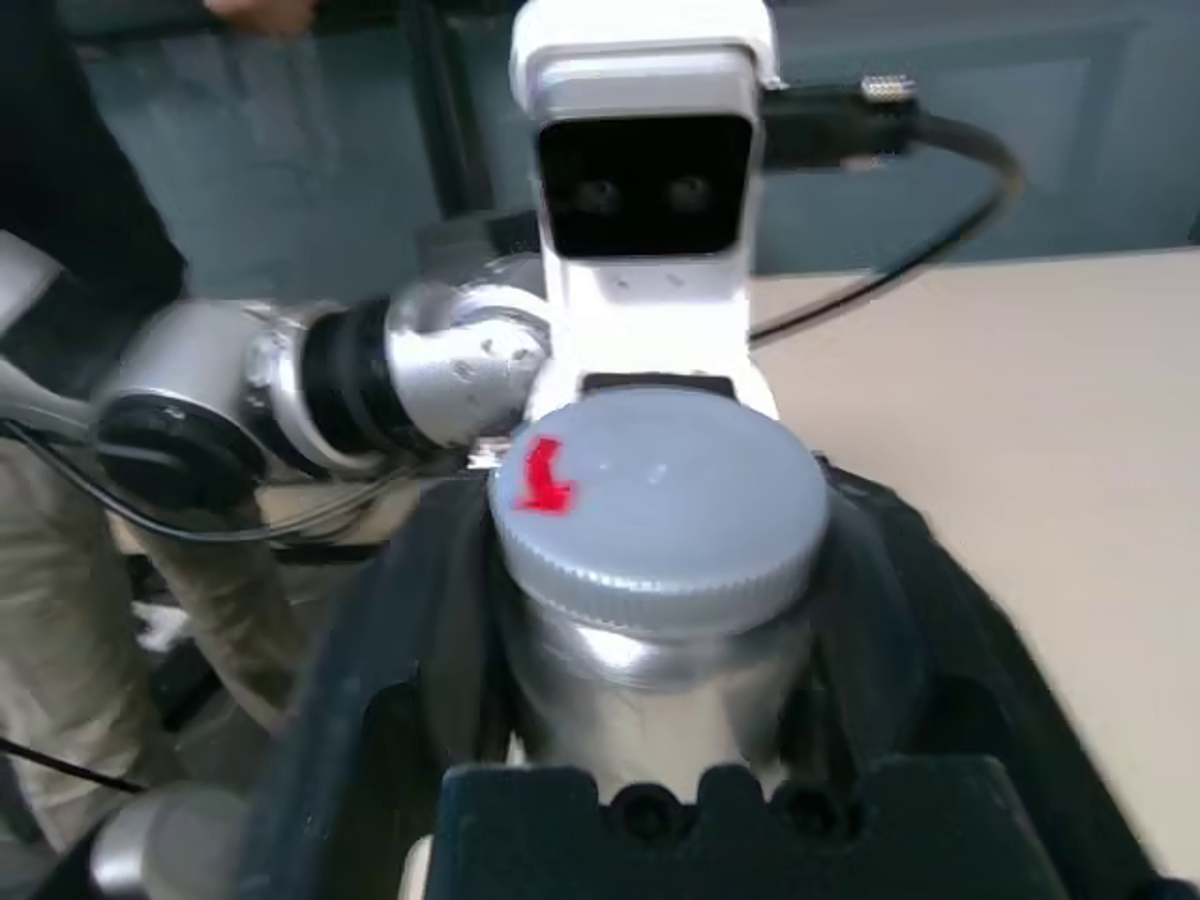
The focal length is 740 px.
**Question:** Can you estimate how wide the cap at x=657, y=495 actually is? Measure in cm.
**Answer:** 4.7 cm

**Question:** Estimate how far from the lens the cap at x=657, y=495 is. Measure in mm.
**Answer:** 107 mm

